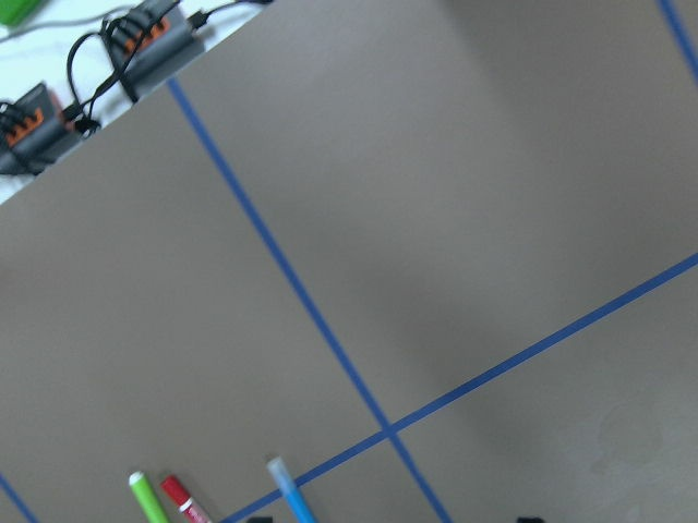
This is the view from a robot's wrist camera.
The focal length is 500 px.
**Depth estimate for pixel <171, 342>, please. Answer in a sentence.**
The camera is 52.6 centimetres from pixel <171, 342>.

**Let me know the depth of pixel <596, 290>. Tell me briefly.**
Estimated at 51.9 centimetres.

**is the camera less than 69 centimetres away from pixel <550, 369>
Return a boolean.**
true

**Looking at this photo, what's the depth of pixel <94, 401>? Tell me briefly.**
Maybe 52.6 centimetres.

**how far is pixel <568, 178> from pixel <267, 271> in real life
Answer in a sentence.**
I'd say 32.8 centimetres.

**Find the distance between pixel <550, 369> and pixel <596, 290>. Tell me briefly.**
Approximately 9.5 centimetres.

